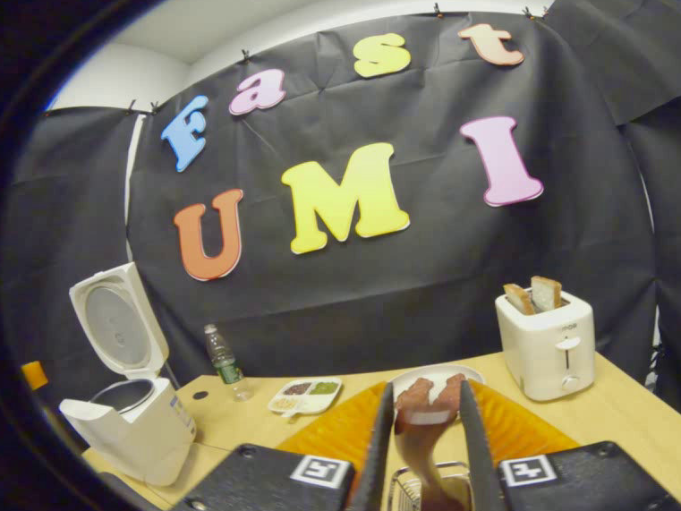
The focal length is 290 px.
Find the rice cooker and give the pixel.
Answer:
(132,429)

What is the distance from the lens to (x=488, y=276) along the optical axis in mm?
668

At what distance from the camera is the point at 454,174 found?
69.4cm

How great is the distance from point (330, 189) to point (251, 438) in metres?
0.741

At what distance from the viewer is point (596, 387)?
10.81 inches

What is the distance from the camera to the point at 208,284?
901mm

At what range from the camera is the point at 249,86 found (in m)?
0.906

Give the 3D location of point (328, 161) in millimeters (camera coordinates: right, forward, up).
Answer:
(-49, 832, 320)

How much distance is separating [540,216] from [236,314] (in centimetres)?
96.4

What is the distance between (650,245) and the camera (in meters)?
0.458

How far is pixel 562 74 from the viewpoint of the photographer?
537 millimetres

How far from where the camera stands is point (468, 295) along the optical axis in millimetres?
688

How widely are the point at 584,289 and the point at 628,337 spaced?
0.281 m

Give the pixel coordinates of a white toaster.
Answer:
(543, 348)

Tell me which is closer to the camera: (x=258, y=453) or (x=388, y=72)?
(x=258, y=453)

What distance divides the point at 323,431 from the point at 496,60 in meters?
1.089

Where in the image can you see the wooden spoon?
[428,455]

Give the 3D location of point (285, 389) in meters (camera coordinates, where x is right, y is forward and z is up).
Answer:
(-0.158, 0.639, -0.368)

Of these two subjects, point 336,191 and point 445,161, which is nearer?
point 445,161
